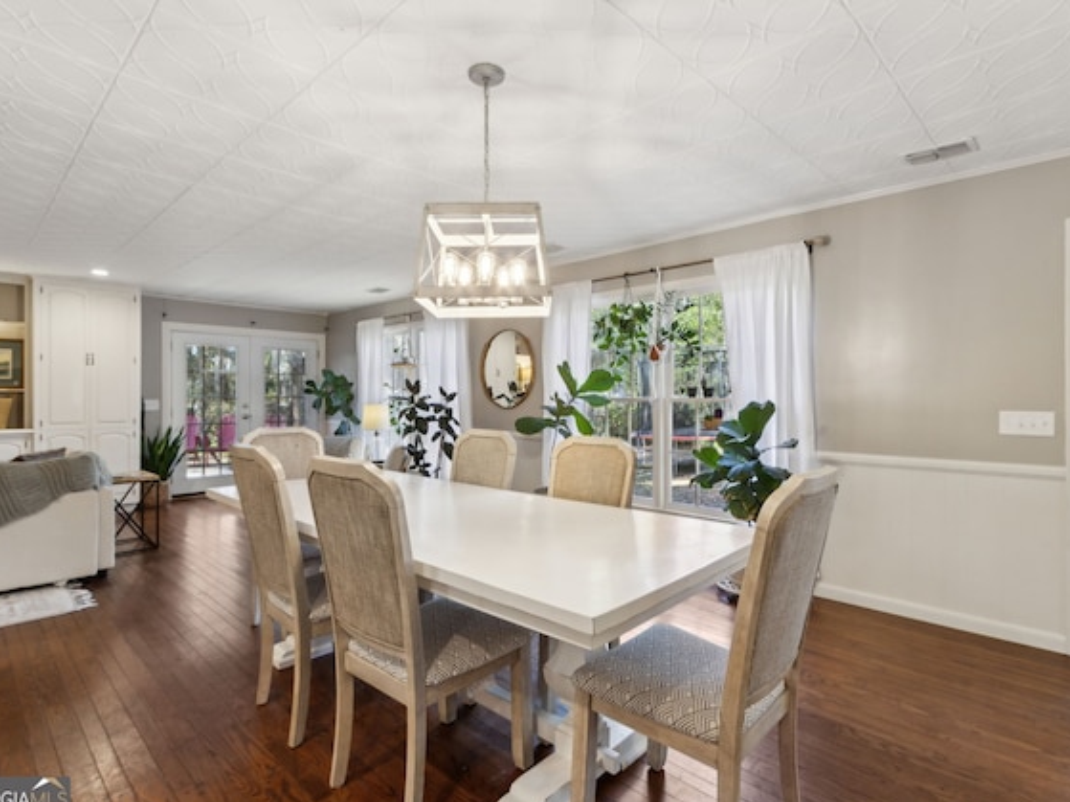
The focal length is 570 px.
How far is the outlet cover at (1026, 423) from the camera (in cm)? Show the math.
Opposite edges: (998, 423), (1055, 424)
True size ≈ 28.3 cm
Size in the image = √((1055 - 998)² + (424 - 423)²) = 57 px
Depth = focal length × true size / size in the image = 570 × 28.3 / 57 = 283.0 cm
